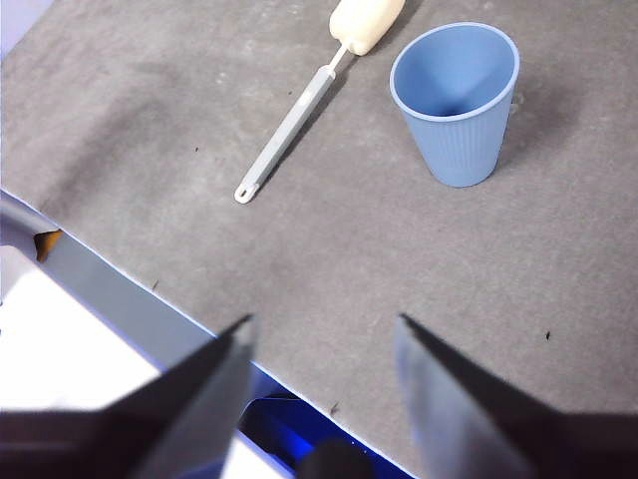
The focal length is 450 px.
Which is nearer the right edge of the frame, the grey handle at pixel (322,80) or the cup at pixel (453,79)?
the cup
A vertical line sweeps across the photo from left to right. Which does it reach last, the grey handle at pixel (322,80) or the cup at pixel (453,79)?
the cup
